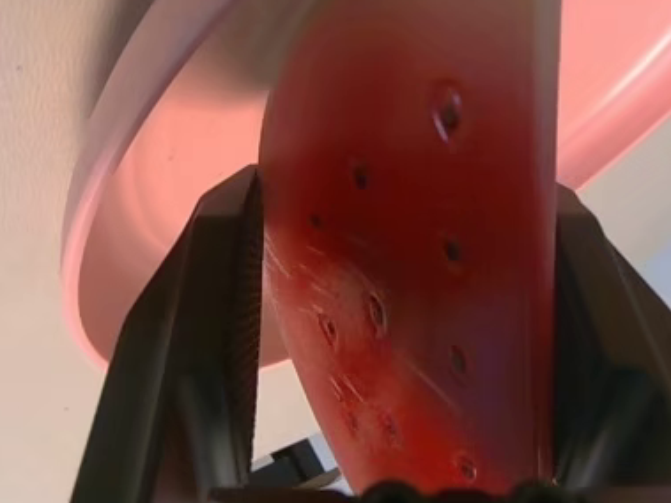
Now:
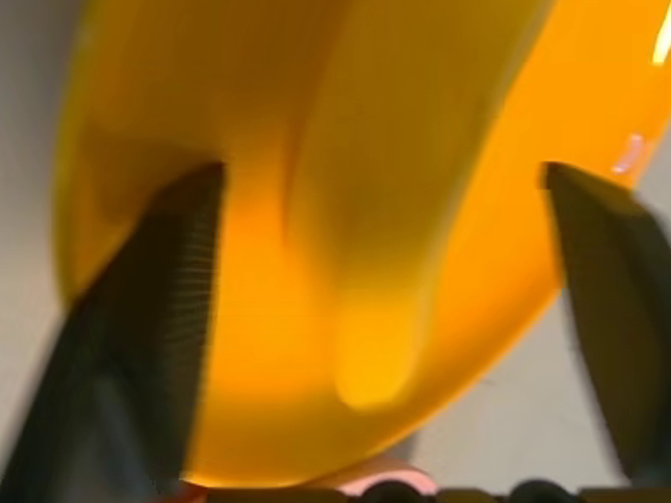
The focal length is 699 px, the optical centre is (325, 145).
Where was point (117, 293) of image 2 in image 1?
on the gripper
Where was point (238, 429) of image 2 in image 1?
out of view
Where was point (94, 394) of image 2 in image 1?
on the gripper
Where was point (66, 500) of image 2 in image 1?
on the gripper
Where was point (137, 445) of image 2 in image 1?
on the gripper
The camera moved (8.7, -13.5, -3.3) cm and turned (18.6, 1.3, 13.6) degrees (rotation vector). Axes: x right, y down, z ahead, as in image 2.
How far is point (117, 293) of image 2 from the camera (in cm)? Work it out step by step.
Match in image 1: it moves with the camera, so can't triangulate
Depth by eye ≈ 8.4 cm
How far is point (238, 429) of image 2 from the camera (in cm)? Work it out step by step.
Match in image 1: out of view, so can't triangulate
Depth by eye ≈ 13.9 cm
